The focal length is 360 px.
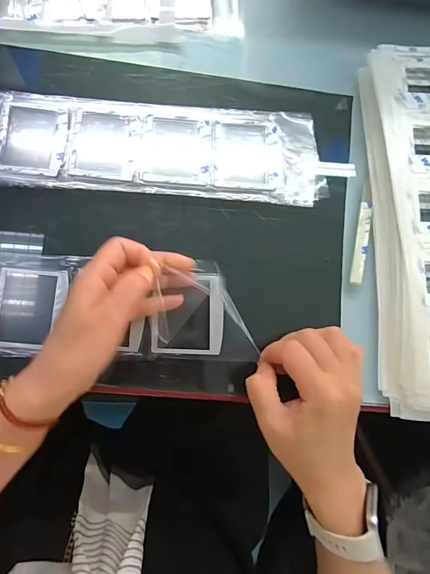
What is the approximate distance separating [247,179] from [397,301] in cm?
16.6

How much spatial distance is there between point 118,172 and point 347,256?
22.4 centimetres

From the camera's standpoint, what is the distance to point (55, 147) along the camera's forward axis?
0.30 m

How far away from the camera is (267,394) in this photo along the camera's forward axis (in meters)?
0.29

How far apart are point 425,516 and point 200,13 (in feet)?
3.56

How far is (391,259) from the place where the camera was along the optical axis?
0.34m

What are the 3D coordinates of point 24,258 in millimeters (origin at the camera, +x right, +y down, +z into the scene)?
(-172, -27, 298)

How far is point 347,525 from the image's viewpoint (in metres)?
0.29

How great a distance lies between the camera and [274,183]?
1.091 ft

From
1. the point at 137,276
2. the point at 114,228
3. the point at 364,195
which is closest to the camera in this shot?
the point at 137,276

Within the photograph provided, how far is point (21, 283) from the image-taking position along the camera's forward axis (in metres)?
0.30

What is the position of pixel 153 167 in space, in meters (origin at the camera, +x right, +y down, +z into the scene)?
(-0.058, -0.110, 0.312)

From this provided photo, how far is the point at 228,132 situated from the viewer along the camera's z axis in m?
0.33

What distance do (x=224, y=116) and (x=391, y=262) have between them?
201 millimetres

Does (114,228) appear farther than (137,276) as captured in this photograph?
Yes

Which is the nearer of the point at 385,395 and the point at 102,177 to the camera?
the point at 102,177

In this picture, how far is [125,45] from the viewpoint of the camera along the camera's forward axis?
0.33 metres

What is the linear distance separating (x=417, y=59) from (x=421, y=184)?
129 mm

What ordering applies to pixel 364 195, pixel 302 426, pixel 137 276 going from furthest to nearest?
pixel 364 195 > pixel 302 426 > pixel 137 276

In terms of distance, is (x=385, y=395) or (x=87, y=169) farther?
(x=385, y=395)

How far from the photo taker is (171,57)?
0.34 m

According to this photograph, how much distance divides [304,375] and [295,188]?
16.6cm

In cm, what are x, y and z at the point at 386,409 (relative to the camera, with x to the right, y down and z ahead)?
(14.2, 10.1, 34.5)
